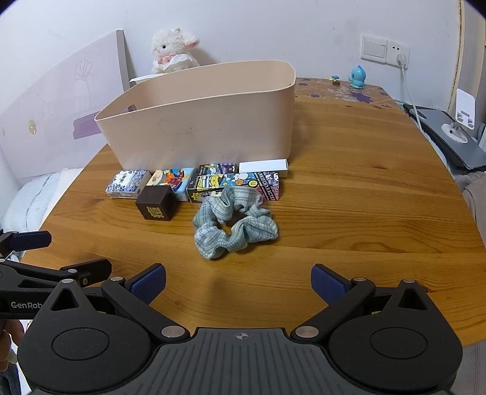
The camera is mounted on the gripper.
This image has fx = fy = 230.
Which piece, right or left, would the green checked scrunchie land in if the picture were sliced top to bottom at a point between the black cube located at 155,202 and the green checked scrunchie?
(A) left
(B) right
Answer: (B)
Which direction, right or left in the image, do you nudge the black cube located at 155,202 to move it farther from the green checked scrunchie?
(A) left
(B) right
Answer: (A)
